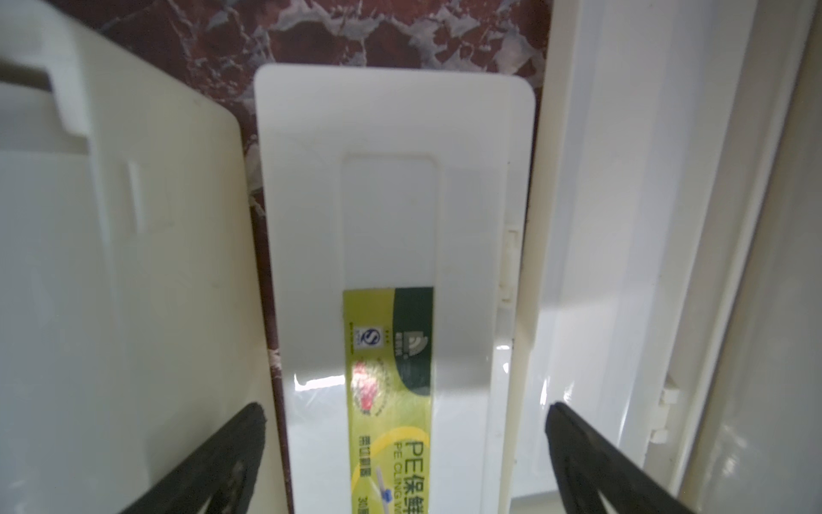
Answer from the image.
Would you say the yellow-green label at (x=389, y=316) is less than 20 mm from the gripper's fingertips?
=> No
